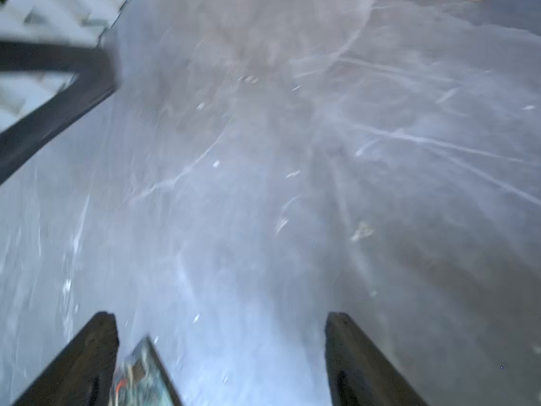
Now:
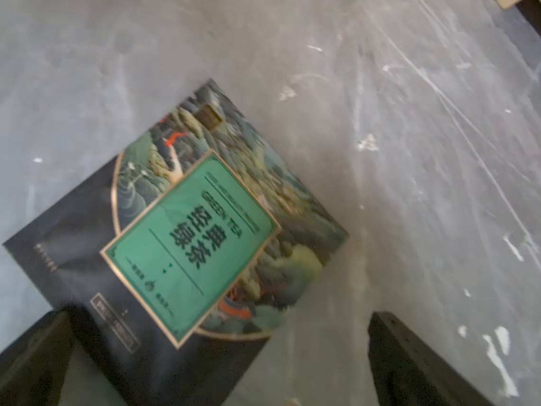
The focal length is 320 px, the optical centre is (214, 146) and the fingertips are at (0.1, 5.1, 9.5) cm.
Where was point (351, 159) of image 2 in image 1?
[350, 253]
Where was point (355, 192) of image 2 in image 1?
[362, 282]
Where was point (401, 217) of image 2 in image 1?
[419, 288]
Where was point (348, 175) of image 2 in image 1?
[351, 269]
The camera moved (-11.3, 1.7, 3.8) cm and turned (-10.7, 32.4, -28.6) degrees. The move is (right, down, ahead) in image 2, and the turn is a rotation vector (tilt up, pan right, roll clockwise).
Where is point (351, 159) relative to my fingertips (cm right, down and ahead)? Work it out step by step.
Match in image 1: (350, 253)
Lens distortion: small
Without the rotation = (350, 253) rotated by (10.7, -32.4, 28.6) degrees = (118, 192)
Shift in x = 118 - 351 = -233 px
Pixels from centre = 118 - 214 = -96 px
Depth = (focal length × move right - pixels from centre × move ahead) / shift = (320 × (-11.3) - (-96) × 3.8) / (-233) = (-3616 - (-364.8)) / (-233) = -3251.2 / (-233) = 14.0 cm
Right of the camera = (x - centre x) × depth / focal length = (351 - 214) × 14.0 / 320 = 6.0 cm
Down from the camera = (y - centre y) × depth / focal length = (159 - 146) × 14.0 / 320 = 0.6 cm
From the fingertips = (right, down, depth) - fingertips = (6.0, 0.6, 14.0) - (0.1, 5.1, 9.5) = (5.9, -4.5, 4.5) cm
Would the fingertips close on that exact spot? no
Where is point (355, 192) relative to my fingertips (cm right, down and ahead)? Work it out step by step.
Match in image 1: (362, 282)
Lens distortion: small
Without the rotation = (362, 282) rotated by (10.7, -32.4, 28.6) degrees = (115, 219)
Shift in x = 115 - 355 = -240 px
Pixels from centre = 115 - 214 = -99 px
Depth = (focal length × move right - pixels from centre × move ahead) / shift = (320 × (-11.3) - (-99) × 3.8) / (-240) = (-3616 - (-376.2)) / (-240) = -3239.8 / (-240) = 13.5 cm
Right of the camera = (x - centre x) × depth / focal length = (355 - 214) × 13.5 / 320 = 5.9 cm
Down from the camera = (y - centre y) × depth / focal length = (192 - 146) × 13.5 / 320 = 1.9 cm
From the fingertips = (right, down, depth) - fingertips = (5.9, 1.9, 13.5) - (0.1, 5.1, 9.5) = (5.8, -3.2, 4.0) cm
Would the fingertips close on that exact spot? no
